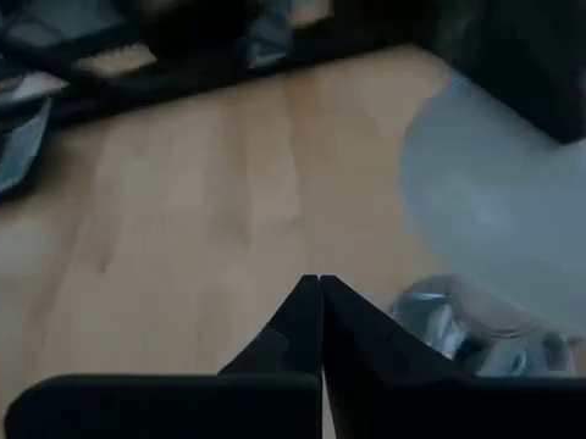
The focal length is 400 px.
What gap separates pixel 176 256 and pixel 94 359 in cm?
9.6

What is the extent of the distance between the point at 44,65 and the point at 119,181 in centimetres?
17.2

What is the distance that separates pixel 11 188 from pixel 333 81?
1.254ft

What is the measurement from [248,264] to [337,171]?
0.115 m

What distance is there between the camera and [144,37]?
0.136 metres

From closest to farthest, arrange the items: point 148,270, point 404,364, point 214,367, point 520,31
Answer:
1. point 404,364
2. point 520,31
3. point 214,367
4. point 148,270

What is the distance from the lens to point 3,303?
1.097 ft

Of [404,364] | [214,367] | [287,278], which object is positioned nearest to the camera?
[404,364]

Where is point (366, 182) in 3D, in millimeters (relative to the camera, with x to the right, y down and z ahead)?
(62, -31, 338)

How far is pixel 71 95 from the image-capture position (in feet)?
1.640

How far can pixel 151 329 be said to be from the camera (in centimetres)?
28.9

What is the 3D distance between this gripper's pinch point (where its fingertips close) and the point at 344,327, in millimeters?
34

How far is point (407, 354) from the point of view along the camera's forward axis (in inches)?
2.53

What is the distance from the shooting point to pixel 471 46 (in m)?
0.099

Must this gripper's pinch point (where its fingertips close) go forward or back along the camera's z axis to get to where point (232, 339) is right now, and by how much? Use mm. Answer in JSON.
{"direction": "forward", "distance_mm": 162}

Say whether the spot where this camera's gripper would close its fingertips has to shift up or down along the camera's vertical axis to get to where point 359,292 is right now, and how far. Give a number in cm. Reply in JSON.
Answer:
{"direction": "down", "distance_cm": 3.1}

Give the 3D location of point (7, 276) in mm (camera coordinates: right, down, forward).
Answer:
(-262, 52, 353)

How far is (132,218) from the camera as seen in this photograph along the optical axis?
0.367 m

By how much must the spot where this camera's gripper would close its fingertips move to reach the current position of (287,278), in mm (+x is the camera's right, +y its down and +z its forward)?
(-11, 25, 184)

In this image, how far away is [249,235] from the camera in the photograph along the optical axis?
1.070ft

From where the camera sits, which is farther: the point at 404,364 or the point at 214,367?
the point at 214,367

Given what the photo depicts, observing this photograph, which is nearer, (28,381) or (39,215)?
(28,381)

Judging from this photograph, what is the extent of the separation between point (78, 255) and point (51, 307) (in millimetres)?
52

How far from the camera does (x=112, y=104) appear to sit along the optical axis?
48.3 cm

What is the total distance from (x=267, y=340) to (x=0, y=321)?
1.167 feet

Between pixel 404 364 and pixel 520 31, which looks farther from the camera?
pixel 520 31

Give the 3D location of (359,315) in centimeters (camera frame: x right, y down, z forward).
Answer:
(1.3, 1.9, 8.0)
